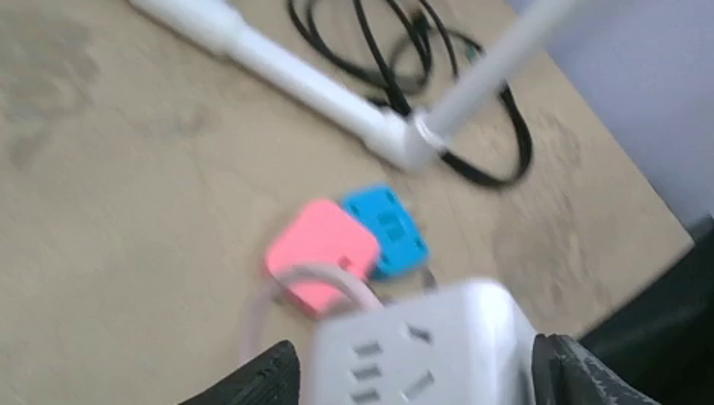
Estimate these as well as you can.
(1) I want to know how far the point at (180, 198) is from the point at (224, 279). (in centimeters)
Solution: I'd say 5.6 centimeters.
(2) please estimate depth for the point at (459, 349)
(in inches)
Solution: The point at (459, 349) sits about 6.0 inches away.
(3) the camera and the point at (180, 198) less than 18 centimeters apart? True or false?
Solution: false
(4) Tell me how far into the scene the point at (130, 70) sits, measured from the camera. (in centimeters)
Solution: Estimated at 44.2 centimeters.
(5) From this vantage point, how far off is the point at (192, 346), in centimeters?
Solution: 36.6 centimeters from the camera.
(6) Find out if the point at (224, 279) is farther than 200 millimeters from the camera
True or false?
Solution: true
